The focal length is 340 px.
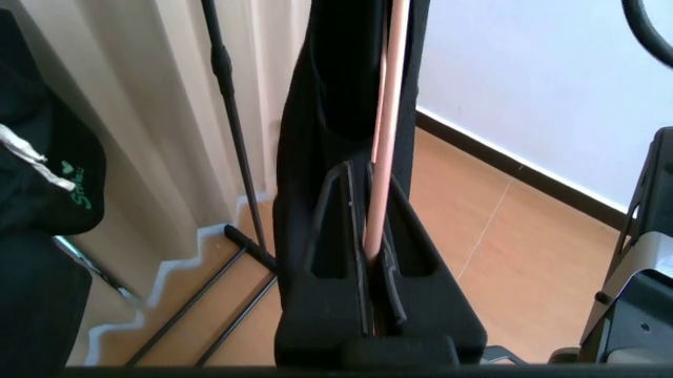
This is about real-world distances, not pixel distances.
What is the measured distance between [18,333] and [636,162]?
1.663 m

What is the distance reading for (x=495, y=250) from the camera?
51.94 inches

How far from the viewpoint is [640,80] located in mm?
1055

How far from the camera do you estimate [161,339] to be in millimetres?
1052

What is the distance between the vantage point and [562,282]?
1250 millimetres

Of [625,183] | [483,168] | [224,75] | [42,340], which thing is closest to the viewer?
[42,340]

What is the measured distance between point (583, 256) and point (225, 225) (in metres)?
1.382

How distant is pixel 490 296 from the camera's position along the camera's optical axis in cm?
120.2

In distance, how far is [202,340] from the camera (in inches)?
41.62

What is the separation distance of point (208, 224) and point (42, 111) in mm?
855

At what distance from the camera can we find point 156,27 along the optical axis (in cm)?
66.8

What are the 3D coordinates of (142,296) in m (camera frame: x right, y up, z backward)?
(-0.586, -0.334, -1.054)

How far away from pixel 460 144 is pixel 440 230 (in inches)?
19.45

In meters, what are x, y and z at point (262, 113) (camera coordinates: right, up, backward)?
(-0.221, 0.236, -1.084)

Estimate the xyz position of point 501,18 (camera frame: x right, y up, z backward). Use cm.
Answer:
(59.1, 59.8, -119.8)

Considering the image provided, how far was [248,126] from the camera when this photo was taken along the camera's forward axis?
110.1cm

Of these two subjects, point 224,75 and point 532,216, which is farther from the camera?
point 532,216

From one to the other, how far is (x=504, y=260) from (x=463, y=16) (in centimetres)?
93.2

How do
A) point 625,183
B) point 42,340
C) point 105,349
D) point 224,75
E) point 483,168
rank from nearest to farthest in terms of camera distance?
1. point 42,340
2. point 224,75
3. point 105,349
4. point 625,183
5. point 483,168

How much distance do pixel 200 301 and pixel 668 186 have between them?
46.01 inches

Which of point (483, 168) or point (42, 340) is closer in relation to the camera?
point (42, 340)

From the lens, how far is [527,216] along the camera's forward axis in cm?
142.7

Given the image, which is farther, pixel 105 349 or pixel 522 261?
pixel 522 261
